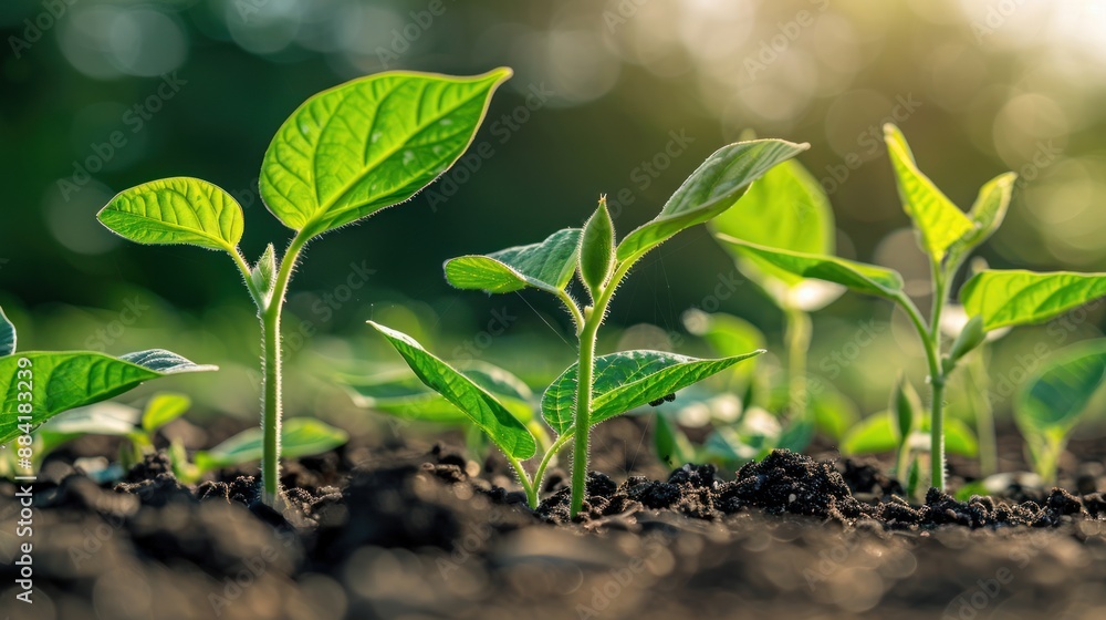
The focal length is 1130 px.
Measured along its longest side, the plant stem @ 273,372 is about 61 millimeters.
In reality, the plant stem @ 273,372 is 4 millimeters wide.
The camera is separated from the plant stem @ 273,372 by 254 millimeters.
